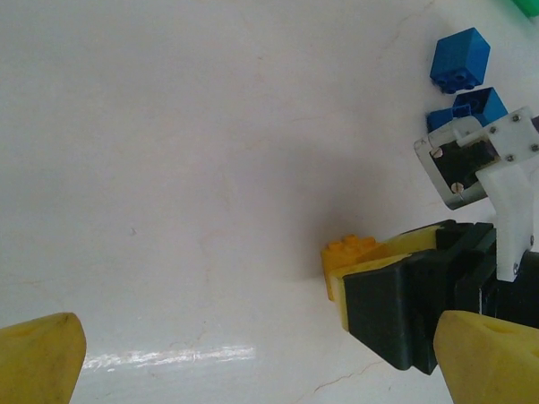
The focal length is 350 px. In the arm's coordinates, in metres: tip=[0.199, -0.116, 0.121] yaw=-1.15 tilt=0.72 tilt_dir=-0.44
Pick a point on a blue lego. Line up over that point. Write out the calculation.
Blue lego: pixel (462, 54)
Going straight down, the gripper lands at: (143, 267)
Error right in the image ≈ 0.261 m
Error up in the image ≈ 0.154 m
Image right, in the arm's axes = (cos(yaw), sin(yaw)) = (cos(-1.15), sin(-1.15)) = (0.408, -0.913)
Image up, in the arm's axes = (-sin(yaw), cos(yaw)) = (0.913, 0.408)
Move = error right · image right + error up · image up = 0.261 · (0.408, -0.913) + 0.154 · (0.913, 0.408) = (0.247, -0.175) m
Target = tip + move = (0.199, -0.116) + (0.247, -0.175) = (0.446, -0.291) m
Length of the move = √(0.247² + (-0.175)²) = 0.303 m
Lined up before moving (within 0.02 m)? 0.303 ≥ 0.02, so no
